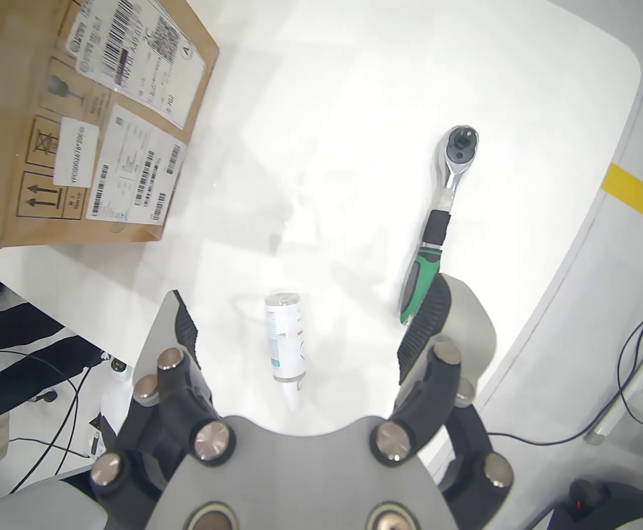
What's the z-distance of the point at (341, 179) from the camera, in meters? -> 0.257 m.
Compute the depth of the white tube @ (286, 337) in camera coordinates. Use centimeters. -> 26.6 cm.
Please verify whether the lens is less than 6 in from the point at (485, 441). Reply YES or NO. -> YES.
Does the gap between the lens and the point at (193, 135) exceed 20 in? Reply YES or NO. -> NO.
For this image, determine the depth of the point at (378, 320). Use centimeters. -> 27.8 cm.
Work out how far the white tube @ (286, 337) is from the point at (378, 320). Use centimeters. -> 10.6 cm.
